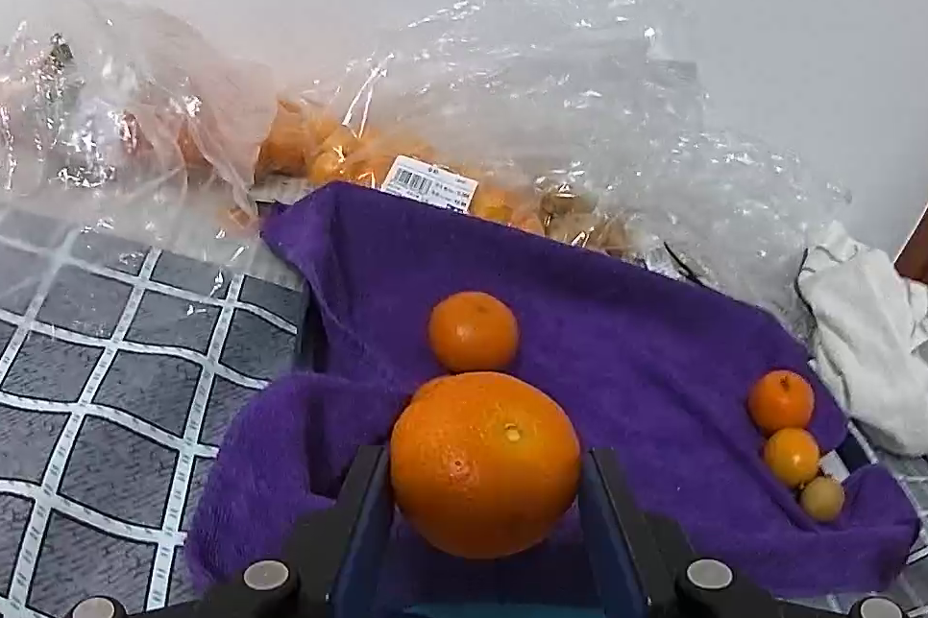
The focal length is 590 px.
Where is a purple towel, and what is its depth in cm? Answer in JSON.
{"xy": [651, 364], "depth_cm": 34.1}
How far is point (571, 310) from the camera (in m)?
0.359
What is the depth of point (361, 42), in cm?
41.0
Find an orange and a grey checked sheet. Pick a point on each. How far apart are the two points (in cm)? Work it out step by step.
Orange: pixel (486, 454), depth ≈ 10.8 cm
Grey checked sheet: pixel (6, 524), depth ≈ 12.6 cm
Gap in the image plane ≈ 15.1 cm
Depth gap = 12.6 − 10.8 = 1.8 cm
Total distance = √(gap in the image plane² + depth gap²) = √(15.1² + 1.8²) = 15.2 cm
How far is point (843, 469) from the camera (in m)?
0.316
